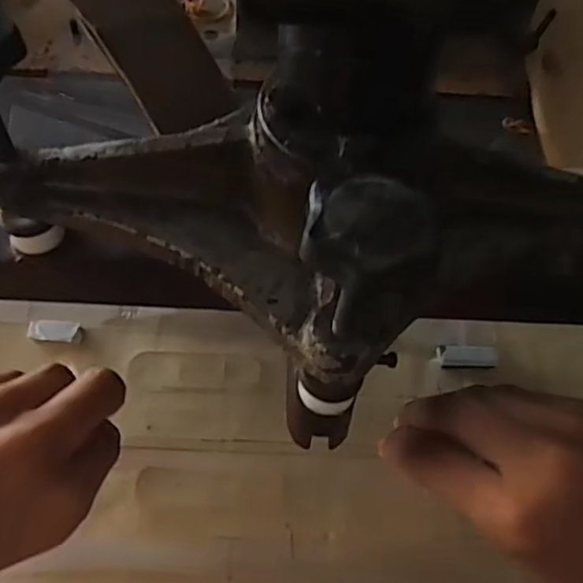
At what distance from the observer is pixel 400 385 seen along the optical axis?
324 mm

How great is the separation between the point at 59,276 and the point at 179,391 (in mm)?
86

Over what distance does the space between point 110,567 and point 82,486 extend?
2.85 inches

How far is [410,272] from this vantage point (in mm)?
216

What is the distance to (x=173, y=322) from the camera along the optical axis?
336 millimetres

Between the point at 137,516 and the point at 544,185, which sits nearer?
the point at 544,185

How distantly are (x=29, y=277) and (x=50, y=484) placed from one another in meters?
0.10

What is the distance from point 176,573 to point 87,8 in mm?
252

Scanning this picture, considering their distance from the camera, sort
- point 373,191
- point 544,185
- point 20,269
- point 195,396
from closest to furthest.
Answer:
1. point 373,191
2. point 544,185
3. point 20,269
4. point 195,396

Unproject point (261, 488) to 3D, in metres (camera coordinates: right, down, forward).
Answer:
(-0.014, 0.092, 0.291)

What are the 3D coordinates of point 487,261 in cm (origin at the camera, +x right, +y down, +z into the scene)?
(7.4, -1.1, 23.4)

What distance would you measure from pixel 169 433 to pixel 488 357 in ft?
0.56

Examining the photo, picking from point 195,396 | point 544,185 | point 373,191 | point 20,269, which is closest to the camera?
point 373,191

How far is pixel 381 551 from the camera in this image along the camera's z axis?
0.916ft

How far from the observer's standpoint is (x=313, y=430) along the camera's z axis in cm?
25.3

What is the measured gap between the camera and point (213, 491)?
0.29m

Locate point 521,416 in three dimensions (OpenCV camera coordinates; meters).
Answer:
(0.088, 0.048, 0.236)

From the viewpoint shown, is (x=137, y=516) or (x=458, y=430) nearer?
(x=458, y=430)

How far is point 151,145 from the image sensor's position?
216mm

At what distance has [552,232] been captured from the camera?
238 mm

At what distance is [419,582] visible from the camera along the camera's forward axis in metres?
0.27

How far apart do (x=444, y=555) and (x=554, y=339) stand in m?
0.14
